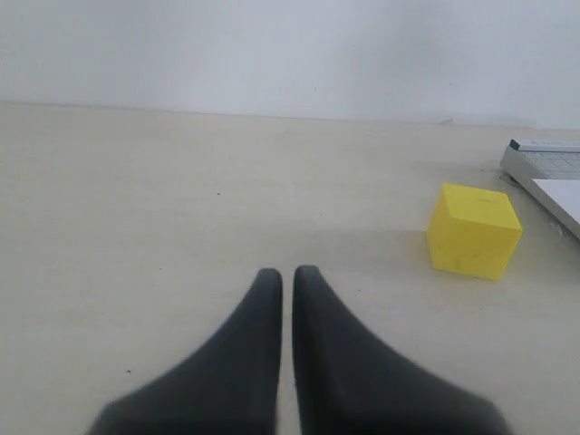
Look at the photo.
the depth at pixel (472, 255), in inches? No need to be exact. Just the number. 16
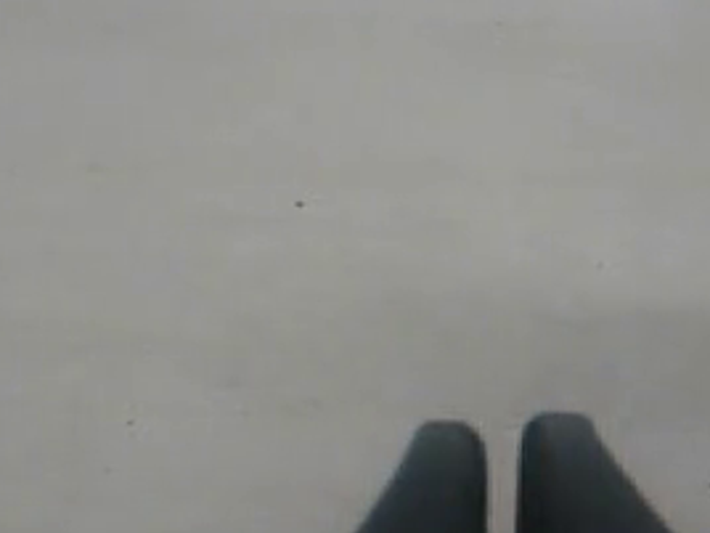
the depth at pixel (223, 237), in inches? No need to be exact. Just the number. 18
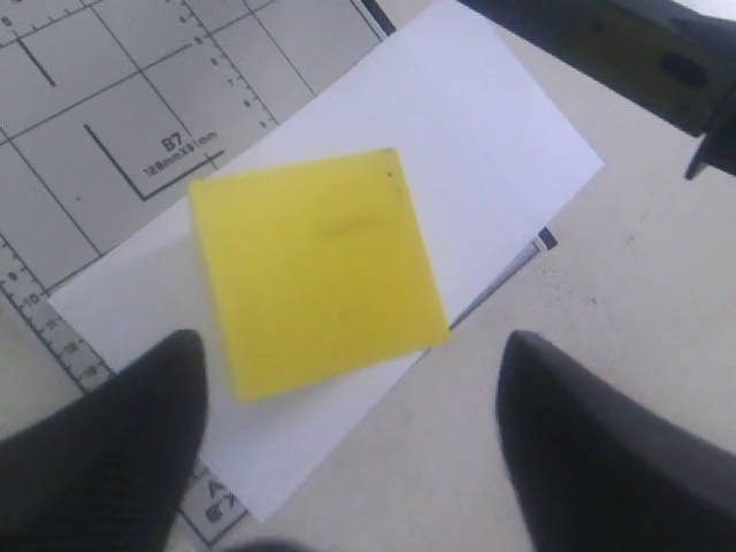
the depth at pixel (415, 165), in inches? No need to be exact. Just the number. 9
